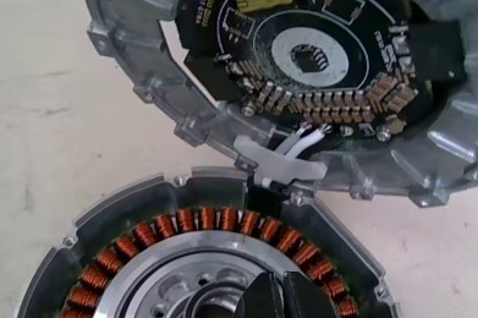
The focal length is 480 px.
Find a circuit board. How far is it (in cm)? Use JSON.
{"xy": [296, 34], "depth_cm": 8.7}
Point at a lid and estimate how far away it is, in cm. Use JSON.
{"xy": [412, 70], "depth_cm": 8.4}
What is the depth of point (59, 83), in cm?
19.0
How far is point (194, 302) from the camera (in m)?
0.117
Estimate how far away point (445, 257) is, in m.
0.153
